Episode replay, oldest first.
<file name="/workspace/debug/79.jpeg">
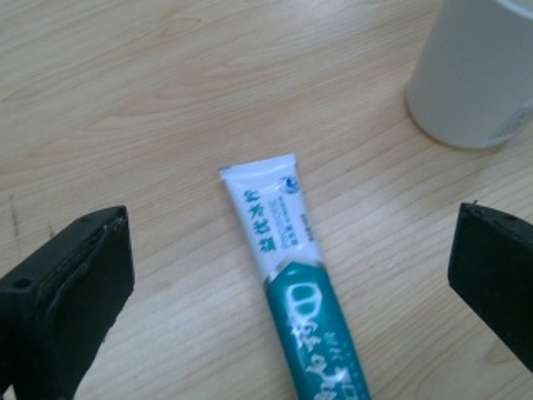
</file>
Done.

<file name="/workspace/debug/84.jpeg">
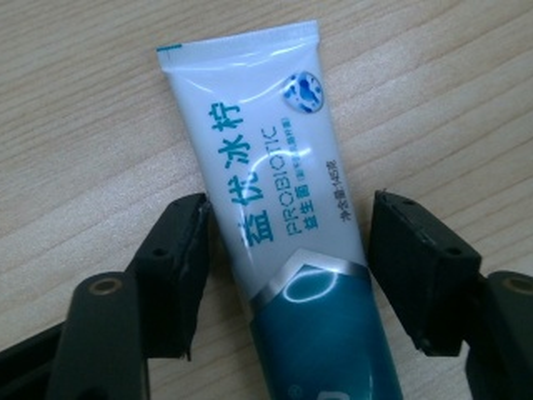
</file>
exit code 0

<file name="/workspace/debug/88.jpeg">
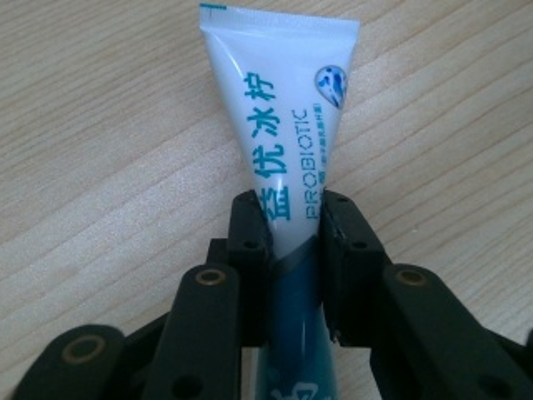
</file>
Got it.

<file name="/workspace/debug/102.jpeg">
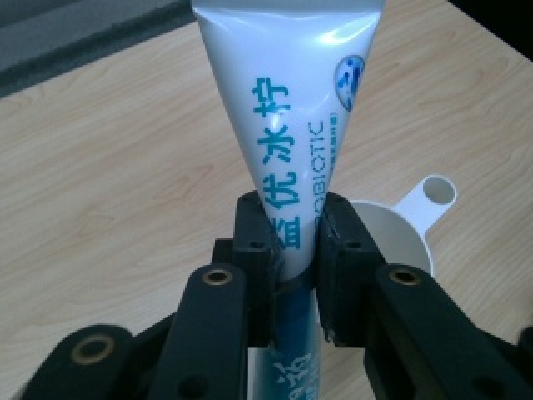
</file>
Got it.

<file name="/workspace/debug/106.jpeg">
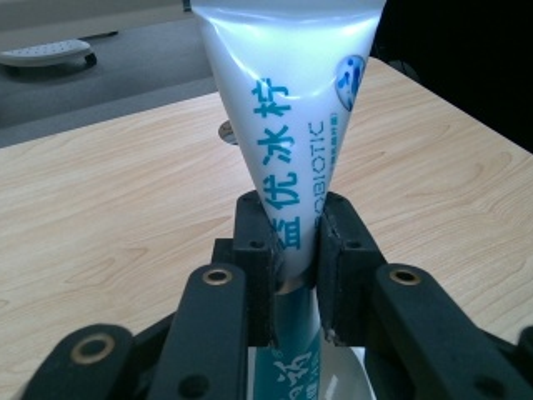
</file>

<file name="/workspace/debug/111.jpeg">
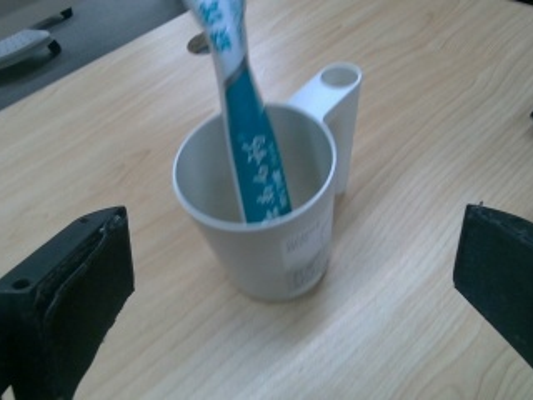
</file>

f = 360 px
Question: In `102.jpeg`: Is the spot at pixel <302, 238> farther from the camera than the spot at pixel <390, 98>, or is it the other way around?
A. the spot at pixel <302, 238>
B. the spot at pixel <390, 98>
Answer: B

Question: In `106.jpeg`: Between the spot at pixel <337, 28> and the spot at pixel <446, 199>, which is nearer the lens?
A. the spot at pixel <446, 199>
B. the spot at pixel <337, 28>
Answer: B

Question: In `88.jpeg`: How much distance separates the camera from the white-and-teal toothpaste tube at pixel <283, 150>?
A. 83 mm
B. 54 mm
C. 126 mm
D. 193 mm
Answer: A

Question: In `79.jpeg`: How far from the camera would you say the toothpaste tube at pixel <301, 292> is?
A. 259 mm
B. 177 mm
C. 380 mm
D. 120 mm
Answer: B

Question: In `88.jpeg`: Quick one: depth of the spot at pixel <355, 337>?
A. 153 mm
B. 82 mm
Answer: B

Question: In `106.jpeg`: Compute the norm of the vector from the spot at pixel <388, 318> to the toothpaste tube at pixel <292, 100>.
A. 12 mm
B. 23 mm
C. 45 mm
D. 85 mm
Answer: C

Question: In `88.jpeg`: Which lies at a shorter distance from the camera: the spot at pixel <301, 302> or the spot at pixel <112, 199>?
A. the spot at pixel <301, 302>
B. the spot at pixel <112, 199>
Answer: A

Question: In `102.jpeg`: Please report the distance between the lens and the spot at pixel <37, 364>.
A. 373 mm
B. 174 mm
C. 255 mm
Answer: C

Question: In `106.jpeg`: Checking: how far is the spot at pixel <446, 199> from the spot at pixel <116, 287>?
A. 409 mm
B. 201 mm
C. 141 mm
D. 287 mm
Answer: D

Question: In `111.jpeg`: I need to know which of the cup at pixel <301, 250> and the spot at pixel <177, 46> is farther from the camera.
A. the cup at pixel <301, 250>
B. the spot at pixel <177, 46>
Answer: B

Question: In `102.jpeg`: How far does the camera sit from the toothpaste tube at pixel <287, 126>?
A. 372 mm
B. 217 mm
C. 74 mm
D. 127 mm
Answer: C

